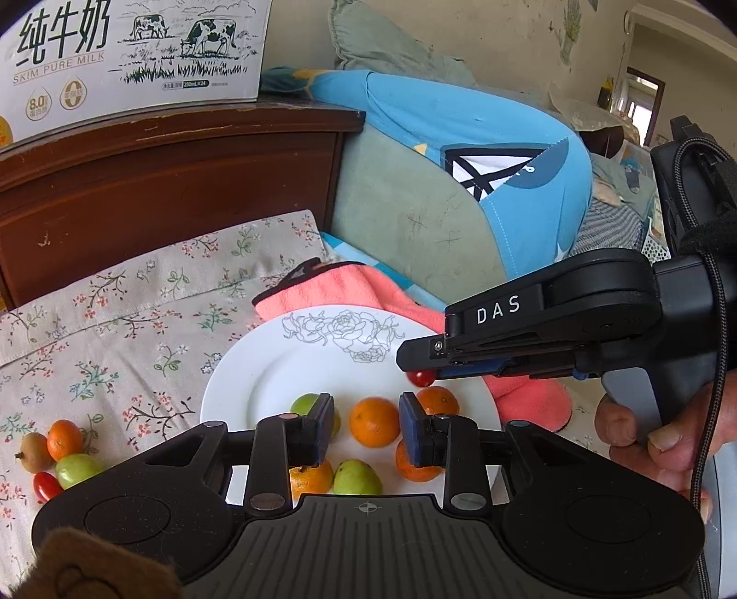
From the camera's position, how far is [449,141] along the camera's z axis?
0.33m

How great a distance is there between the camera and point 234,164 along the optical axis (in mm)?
336

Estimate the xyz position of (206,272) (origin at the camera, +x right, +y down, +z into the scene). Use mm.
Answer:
(-171, -48, 330)

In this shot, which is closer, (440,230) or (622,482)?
(622,482)

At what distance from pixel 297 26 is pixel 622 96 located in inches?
125.42

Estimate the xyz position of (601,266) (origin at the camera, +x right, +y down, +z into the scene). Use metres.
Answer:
(0.068, -0.015, 0.083)

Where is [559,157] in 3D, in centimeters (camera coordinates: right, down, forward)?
(17.6, -14.9, 25.7)

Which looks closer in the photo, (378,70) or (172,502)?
(172,502)

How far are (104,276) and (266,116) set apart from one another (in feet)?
0.77

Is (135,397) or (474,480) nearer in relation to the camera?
(474,480)

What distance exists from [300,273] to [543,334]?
26.9 cm

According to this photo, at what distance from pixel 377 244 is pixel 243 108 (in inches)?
9.80

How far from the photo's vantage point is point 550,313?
96 mm

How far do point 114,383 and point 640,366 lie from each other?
0.32 metres

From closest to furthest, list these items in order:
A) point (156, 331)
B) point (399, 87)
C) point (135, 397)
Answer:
point (135, 397) → point (156, 331) → point (399, 87)

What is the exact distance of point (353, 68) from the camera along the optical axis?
0.56 metres

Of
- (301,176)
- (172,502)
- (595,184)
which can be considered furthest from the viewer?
(595,184)

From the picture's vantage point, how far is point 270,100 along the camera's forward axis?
394 mm

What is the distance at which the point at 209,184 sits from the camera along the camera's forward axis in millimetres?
328

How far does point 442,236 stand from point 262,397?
26.5cm

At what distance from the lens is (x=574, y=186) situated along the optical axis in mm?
263

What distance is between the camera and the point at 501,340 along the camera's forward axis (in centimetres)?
11.9

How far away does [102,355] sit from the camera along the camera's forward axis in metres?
0.23
